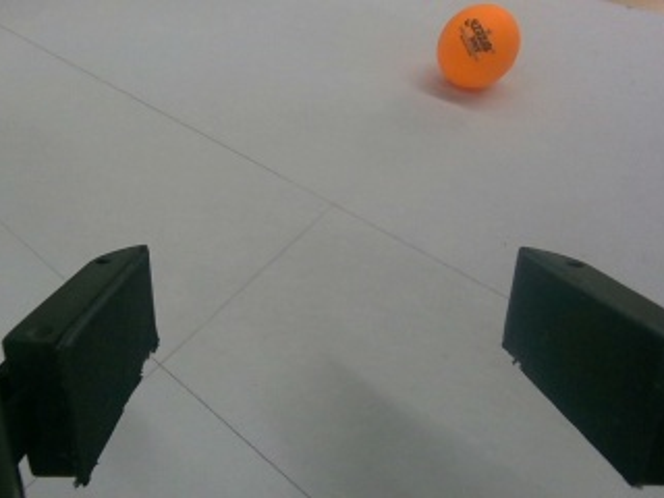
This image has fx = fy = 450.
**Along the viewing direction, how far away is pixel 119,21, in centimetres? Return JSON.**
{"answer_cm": 28.5}

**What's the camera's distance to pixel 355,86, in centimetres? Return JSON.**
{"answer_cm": 25.0}

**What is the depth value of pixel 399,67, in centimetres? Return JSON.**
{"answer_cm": 26.7}

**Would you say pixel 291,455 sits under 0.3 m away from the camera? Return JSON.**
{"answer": true}

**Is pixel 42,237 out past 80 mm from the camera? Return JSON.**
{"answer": true}

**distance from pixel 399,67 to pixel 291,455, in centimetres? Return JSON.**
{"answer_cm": 22.3}

